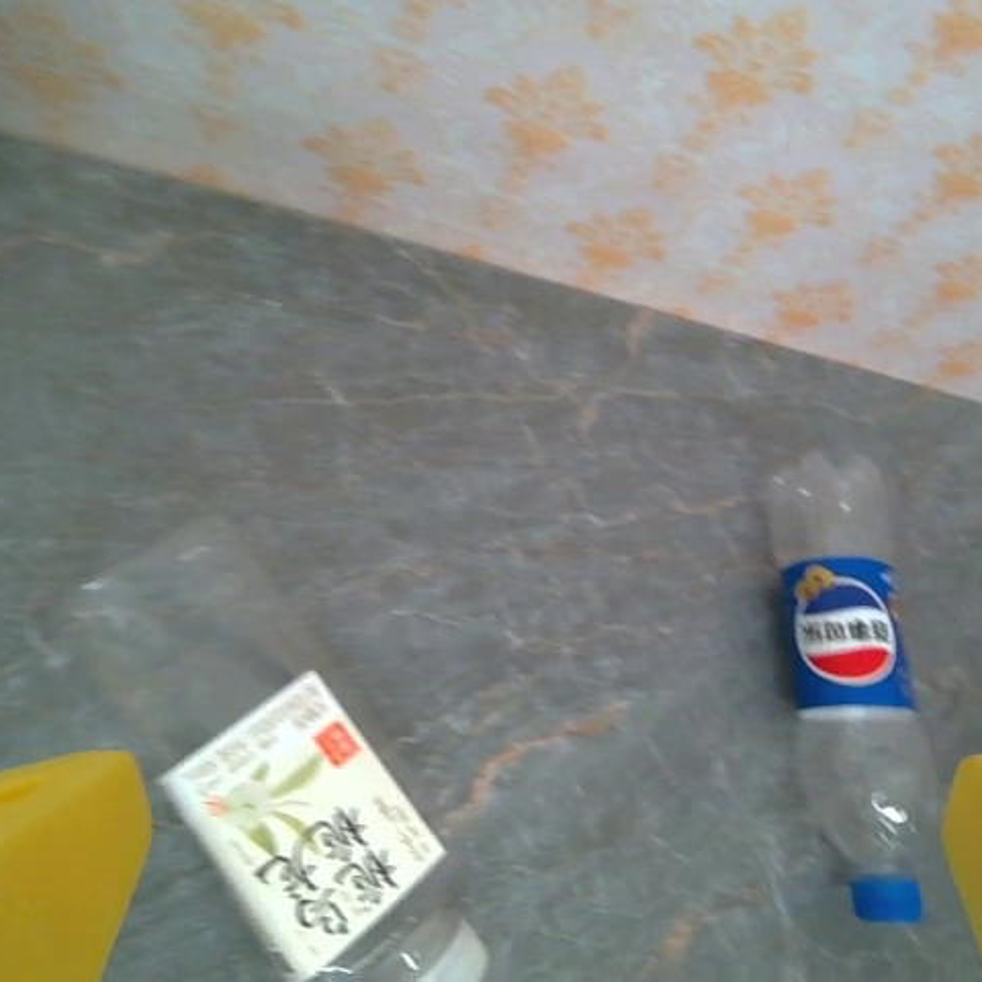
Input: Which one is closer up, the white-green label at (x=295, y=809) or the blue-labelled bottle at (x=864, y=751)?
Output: The white-green label
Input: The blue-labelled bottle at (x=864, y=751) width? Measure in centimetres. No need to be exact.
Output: 6 centimetres
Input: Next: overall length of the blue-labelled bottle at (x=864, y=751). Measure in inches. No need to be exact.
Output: 9 inches
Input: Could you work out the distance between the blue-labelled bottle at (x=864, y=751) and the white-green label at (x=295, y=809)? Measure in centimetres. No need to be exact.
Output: 26 centimetres
